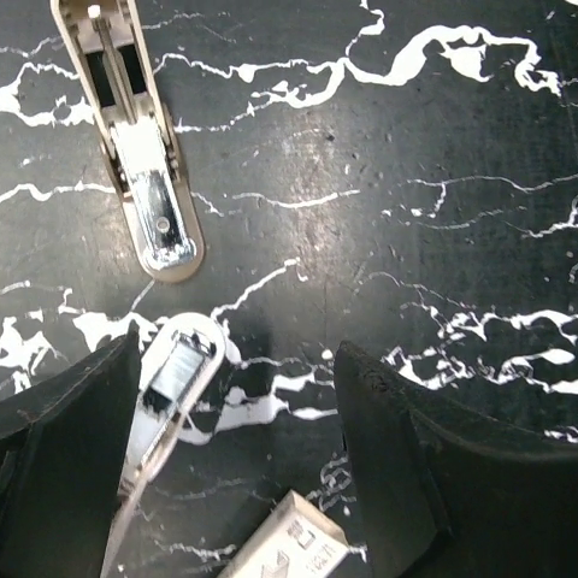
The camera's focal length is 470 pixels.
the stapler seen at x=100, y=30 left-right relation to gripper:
left
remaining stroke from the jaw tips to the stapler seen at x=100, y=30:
0.061 meters
